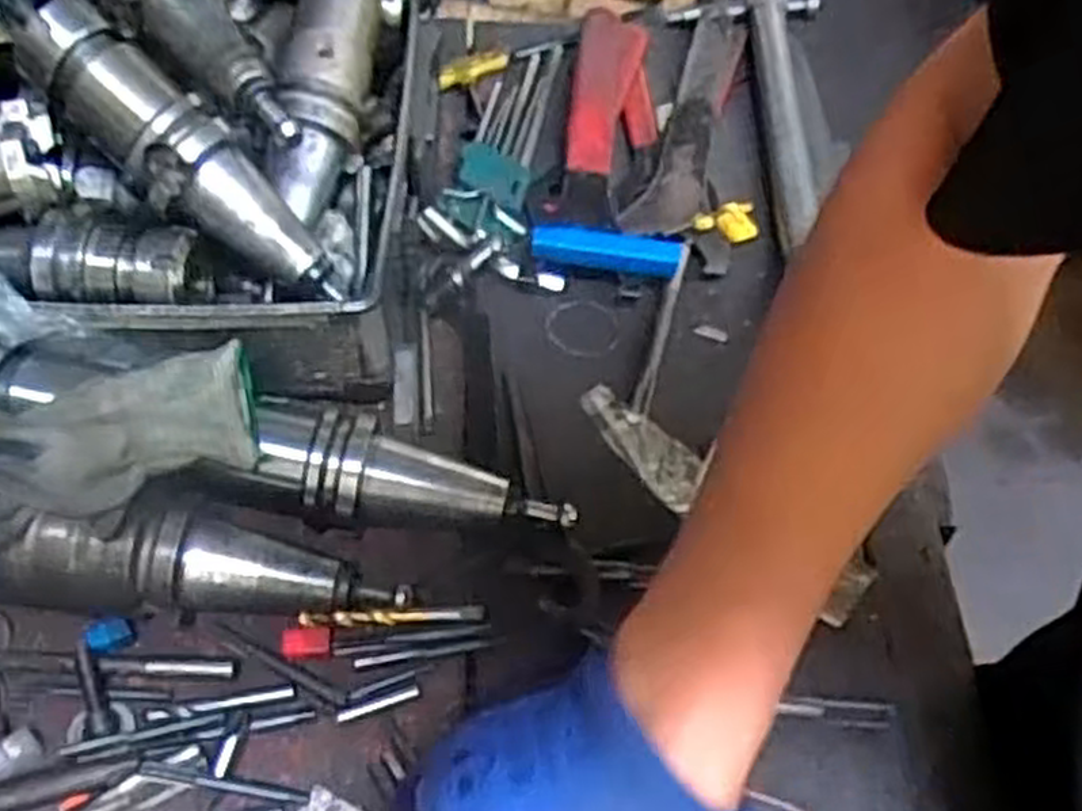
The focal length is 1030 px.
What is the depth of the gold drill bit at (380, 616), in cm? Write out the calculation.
Edges: (298, 620), (485, 615)
True size ≈ 8.9 cm
Size in the image = √((485 - 298)² + (620 - 615)²) = 187 px
Distance = focal length · true size / size in the image = 1030 · 8.9 / 187 = 49.0 cm
